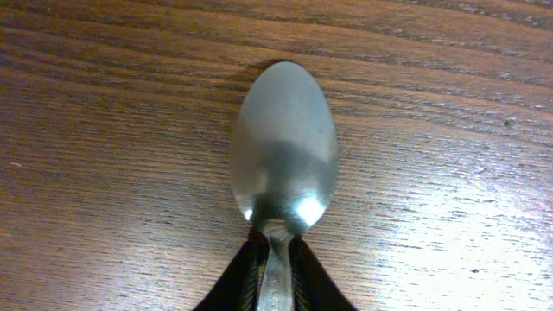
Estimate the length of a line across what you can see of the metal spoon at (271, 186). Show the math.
True size ≈ 3.1 cm
Opposite edges: (232, 186), (333, 186)
Size in the image = 333 − 232 = 101 px
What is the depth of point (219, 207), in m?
0.09
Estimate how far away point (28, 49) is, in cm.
7.5
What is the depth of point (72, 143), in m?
0.08
